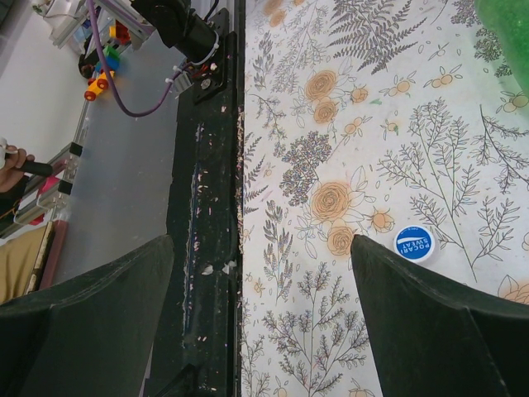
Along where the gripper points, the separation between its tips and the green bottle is fifteen centimetres.
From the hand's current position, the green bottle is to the right.
